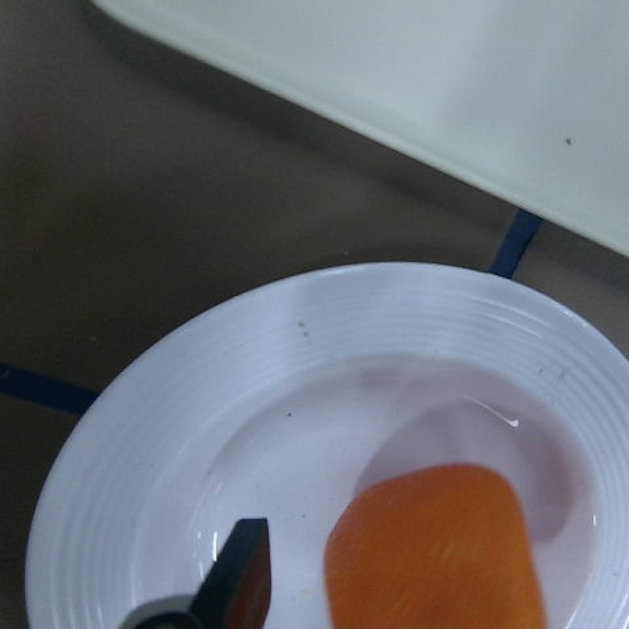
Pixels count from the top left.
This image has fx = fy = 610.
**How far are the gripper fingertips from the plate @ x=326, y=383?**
roughly 63 mm

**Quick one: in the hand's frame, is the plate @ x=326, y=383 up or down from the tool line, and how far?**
up 32 mm

